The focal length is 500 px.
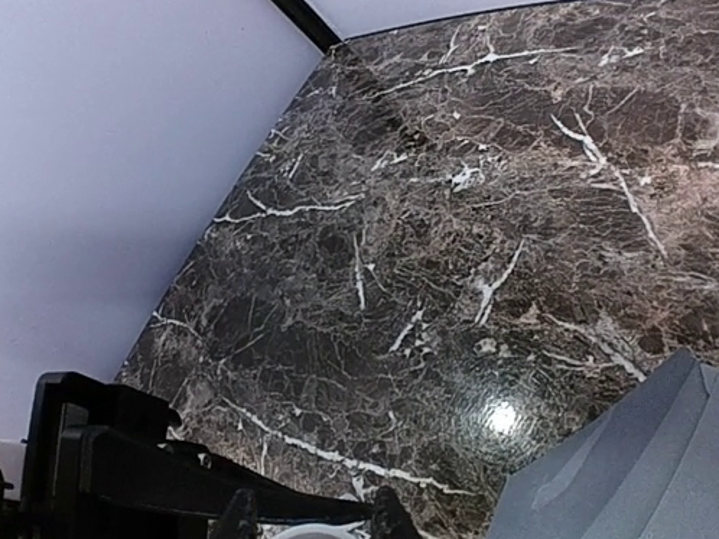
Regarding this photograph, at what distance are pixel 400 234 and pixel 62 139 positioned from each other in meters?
0.475

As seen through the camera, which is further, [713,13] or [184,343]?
[184,343]

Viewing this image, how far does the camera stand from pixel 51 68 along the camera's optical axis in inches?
21.07

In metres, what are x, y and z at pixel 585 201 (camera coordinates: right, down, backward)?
(0.163, -0.047, -0.329)

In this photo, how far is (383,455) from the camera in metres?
0.328

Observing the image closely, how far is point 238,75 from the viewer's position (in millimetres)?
718

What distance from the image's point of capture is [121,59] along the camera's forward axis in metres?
0.597

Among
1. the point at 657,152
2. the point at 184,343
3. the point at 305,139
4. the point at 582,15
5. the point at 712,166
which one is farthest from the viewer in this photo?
the point at 305,139

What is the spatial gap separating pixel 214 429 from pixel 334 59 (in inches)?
22.13

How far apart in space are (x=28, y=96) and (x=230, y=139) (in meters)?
0.314

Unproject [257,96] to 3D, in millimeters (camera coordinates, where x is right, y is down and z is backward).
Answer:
(-159, -277, -745)

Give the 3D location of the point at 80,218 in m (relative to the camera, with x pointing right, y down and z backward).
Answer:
(-0.381, -0.068, -0.601)

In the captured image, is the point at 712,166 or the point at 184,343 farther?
the point at 184,343

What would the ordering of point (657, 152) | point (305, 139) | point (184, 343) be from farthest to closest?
1. point (305, 139)
2. point (184, 343)
3. point (657, 152)

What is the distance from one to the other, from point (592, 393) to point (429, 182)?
9.71 inches

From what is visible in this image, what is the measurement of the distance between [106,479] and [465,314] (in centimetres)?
27.9

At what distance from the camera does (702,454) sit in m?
0.204

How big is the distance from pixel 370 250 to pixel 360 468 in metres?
0.195

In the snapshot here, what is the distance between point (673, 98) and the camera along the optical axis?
314 millimetres

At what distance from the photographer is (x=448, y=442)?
304 millimetres

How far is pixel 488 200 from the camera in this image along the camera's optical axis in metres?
0.388

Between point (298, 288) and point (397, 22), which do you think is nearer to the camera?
point (298, 288)

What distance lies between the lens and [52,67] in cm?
53.5
